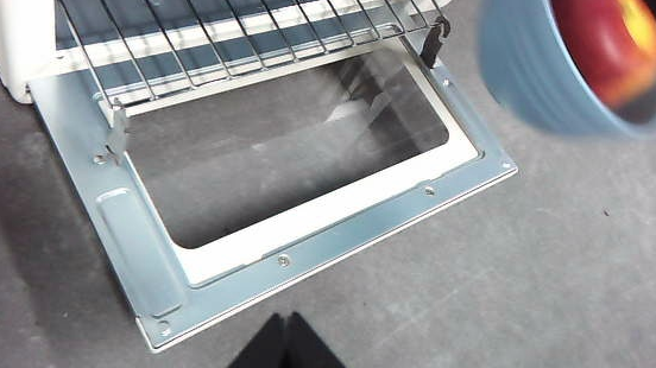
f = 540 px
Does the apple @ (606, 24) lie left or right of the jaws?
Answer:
Right
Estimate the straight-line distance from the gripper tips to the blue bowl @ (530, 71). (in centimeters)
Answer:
21.5 cm
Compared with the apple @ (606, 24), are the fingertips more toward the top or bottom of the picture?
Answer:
Bottom
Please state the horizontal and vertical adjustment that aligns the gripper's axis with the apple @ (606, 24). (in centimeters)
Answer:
16.1 cm right / 5.7 cm up
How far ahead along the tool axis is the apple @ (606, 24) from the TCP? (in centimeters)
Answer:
18.4 cm
